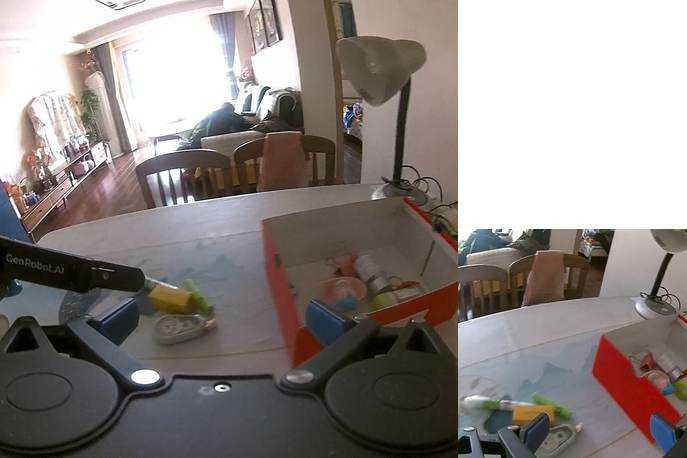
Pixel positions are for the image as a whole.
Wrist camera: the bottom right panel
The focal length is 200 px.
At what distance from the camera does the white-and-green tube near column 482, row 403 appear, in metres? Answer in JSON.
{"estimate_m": 0.335}
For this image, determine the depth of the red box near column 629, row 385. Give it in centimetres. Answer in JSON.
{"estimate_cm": 33.6}
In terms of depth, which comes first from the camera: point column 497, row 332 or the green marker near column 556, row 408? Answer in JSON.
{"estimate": "green marker near column 556, row 408"}
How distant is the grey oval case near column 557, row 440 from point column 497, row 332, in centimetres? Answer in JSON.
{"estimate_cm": 33.2}
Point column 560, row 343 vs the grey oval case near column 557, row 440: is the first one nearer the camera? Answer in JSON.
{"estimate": false}
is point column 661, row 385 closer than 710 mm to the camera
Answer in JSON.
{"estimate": true}
